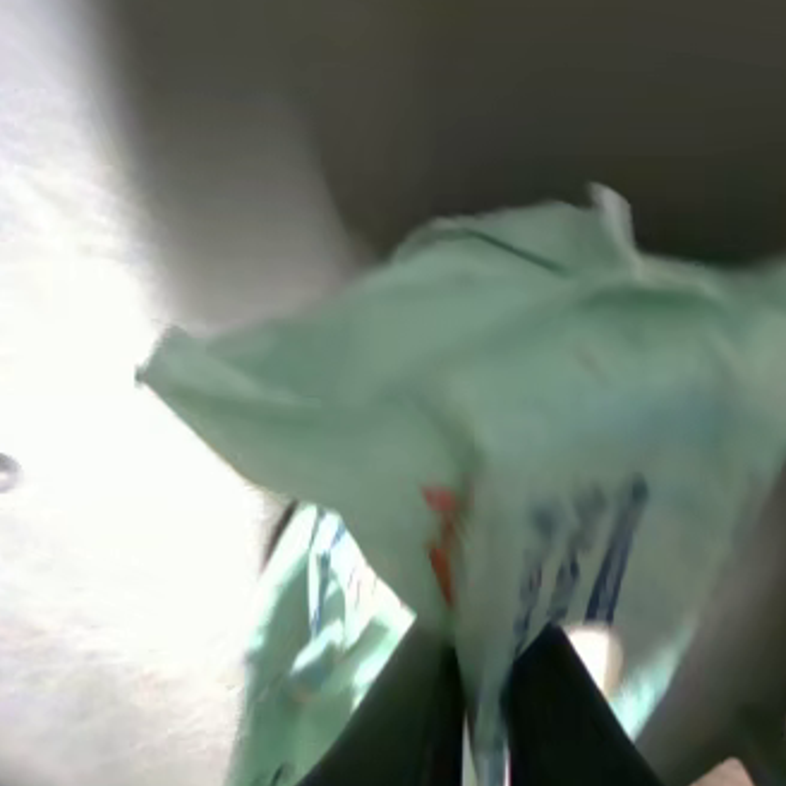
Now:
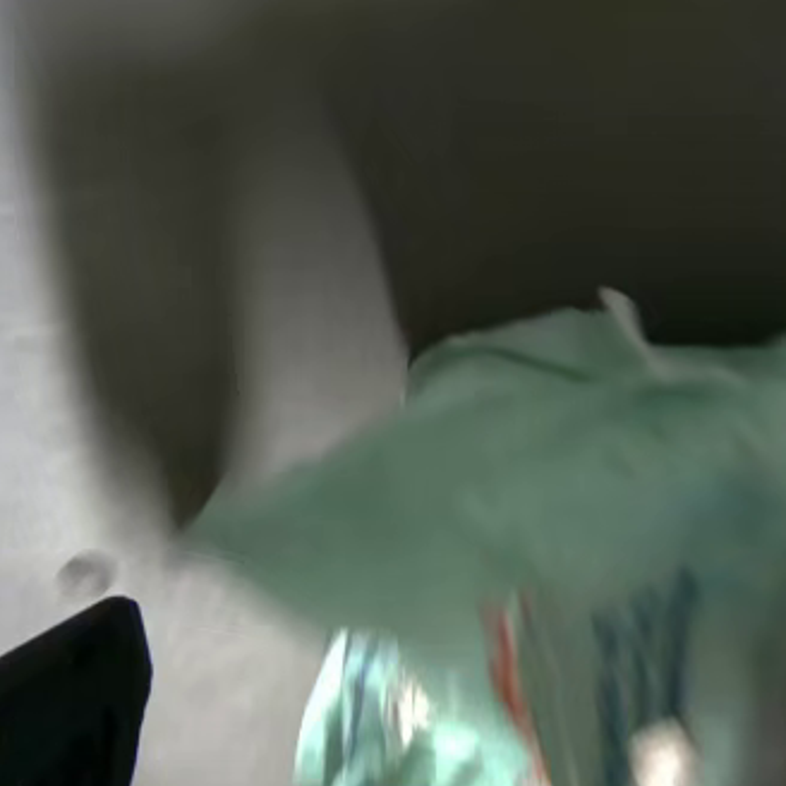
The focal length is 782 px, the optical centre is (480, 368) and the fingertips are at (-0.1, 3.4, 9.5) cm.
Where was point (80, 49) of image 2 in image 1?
out of view
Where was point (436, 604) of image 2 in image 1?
[376, 478]
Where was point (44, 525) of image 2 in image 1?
out of view
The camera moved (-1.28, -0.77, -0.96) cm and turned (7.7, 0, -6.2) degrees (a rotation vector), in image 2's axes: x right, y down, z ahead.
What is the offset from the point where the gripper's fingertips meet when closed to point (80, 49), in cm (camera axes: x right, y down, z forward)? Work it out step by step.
Match in image 1: out of view, so can't triangulate
Depth ~ 8.1 cm
Right of the camera = (x - centre x) * depth / focal length = (80 - 480) * 8.1 / 782 = -4.1 cm
Down from the camera = (y - centre y) * depth / focal length = (49 - 368) * 8.1 / 782 = -3.3 cm
From the fingertips = (right, down, depth) - fingertips = (-4.1, -3.3, 8.1) - (-0.1, 3.4, 9.5) = (-4.0, -6.7, -1.4) cm
Between the fingers? no
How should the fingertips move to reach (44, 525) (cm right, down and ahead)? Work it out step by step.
Match in image 1: out of view, so can't triangulate
Depth ~ 10.3 cm
Right of the camera = (x - centre x) * depth / focal length = (44 - 480) * 10.3 / 782 = -5.7 cm
Down from the camera = (y - centre y) * depth / focal length = (525 - 368) * 10.3 / 782 = 2.1 cm
From the fingertips = (right, down, depth) - fingertips = (-5.7, 2.1, 10.3) - (-0.1, 3.4, 9.5) = (-5.6, -1.3, 0.8) cm
Between the fingers? no
